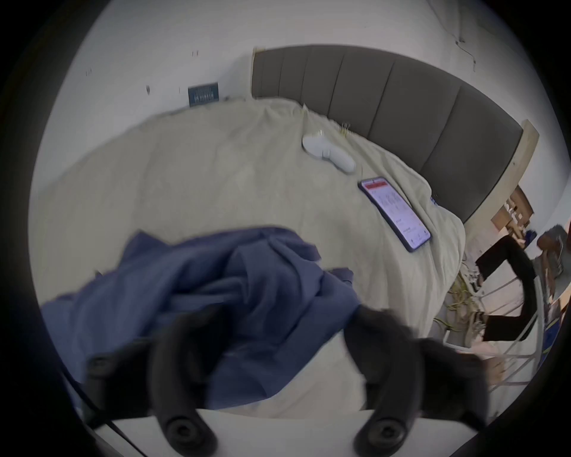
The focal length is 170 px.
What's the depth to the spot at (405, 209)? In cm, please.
26.4 centimeters.
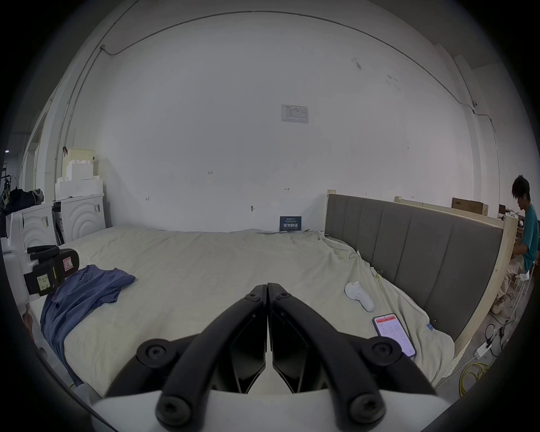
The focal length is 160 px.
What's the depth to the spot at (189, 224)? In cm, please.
122.9 centimeters.
